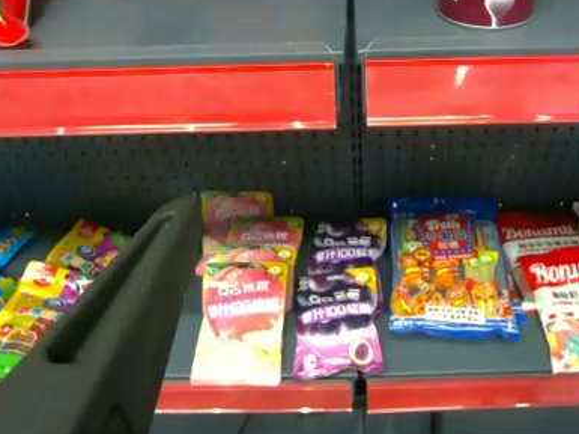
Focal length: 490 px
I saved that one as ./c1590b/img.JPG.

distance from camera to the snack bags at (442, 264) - 67.0 centimetres
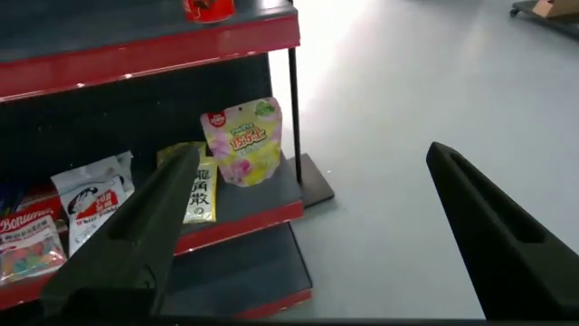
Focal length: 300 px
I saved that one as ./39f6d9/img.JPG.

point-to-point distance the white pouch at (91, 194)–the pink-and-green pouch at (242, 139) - 37.3 centimetres
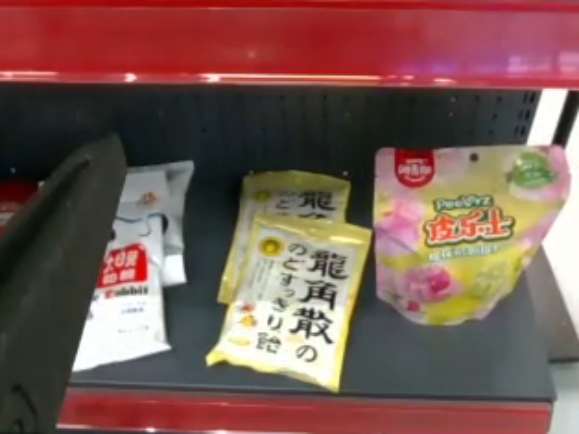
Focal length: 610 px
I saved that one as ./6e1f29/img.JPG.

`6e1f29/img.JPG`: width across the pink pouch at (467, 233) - 15.9 centimetres
